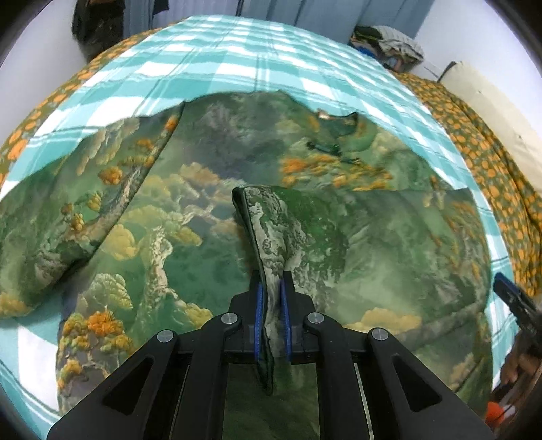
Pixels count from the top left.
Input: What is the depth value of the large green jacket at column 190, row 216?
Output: 14.8 cm
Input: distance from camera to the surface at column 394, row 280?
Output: 13.9 cm
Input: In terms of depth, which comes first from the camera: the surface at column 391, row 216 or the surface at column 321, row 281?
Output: The surface at column 321, row 281
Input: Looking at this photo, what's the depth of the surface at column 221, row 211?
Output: 15.6 cm
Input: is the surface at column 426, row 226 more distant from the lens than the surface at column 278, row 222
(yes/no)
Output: Yes
